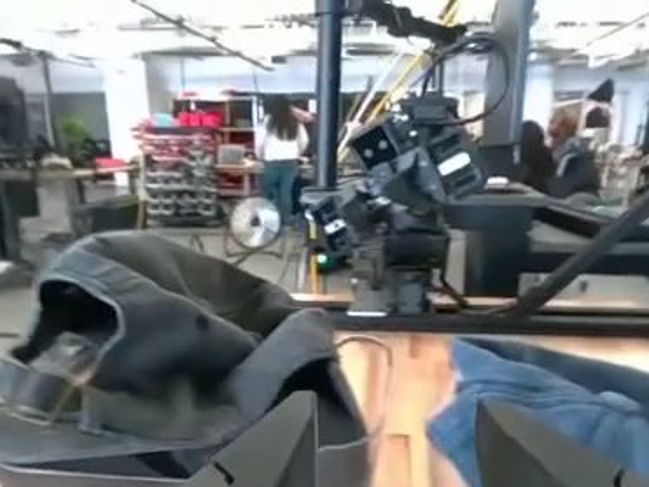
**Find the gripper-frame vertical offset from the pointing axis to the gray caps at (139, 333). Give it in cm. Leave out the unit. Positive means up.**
-3.3

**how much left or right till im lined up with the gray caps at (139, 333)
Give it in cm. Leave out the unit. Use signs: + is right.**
-10.3

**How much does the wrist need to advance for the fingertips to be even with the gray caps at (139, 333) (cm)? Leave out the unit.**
13.1

